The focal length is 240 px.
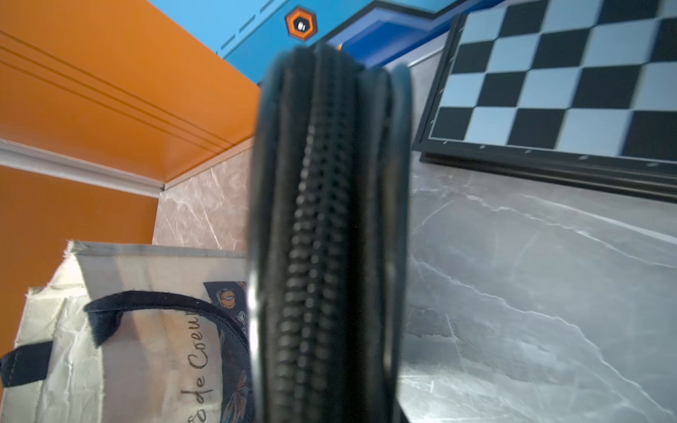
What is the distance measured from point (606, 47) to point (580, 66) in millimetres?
19

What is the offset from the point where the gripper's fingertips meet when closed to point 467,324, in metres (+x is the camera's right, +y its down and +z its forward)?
(0.140, 0.062, 0.150)

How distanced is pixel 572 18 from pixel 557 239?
18.8 cm

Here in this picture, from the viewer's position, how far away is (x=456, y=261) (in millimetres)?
261

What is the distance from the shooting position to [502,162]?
23.1cm

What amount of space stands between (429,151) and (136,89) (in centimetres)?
51.3

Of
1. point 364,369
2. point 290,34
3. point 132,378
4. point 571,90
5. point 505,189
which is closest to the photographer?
point 364,369

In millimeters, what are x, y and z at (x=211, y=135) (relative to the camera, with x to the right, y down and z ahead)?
(-289, -162, 575)

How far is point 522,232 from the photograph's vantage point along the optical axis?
23.5 centimetres

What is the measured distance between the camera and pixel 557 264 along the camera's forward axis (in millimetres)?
216

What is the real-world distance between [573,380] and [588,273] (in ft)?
0.28

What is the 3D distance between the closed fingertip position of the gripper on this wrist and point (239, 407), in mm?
224

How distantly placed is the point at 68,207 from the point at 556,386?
101.8 centimetres

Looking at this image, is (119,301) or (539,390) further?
(539,390)

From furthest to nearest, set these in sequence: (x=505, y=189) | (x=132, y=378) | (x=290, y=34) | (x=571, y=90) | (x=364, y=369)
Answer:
(x=290, y=34) → (x=505, y=189) → (x=571, y=90) → (x=132, y=378) → (x=364, y=369)

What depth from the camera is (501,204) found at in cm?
24.9

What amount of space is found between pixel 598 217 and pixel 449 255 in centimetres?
12.4

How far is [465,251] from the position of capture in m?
0.26

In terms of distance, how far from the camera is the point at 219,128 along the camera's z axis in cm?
55.3

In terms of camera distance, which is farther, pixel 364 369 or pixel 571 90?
pixel 571 90

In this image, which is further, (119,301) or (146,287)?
(146,287)

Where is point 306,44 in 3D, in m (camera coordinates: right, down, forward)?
(-0.037, -0.233, 0.365)

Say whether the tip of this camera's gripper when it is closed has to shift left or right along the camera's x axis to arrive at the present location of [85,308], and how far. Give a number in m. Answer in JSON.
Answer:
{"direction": "left", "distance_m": 0.182}

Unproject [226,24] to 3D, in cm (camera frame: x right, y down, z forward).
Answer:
(-14.8, -23.9, 33.3)

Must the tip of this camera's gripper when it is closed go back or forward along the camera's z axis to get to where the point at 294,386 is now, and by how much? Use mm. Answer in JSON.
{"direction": "back", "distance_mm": 45}

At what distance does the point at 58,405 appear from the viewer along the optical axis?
277mm

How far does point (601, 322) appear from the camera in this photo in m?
0.20
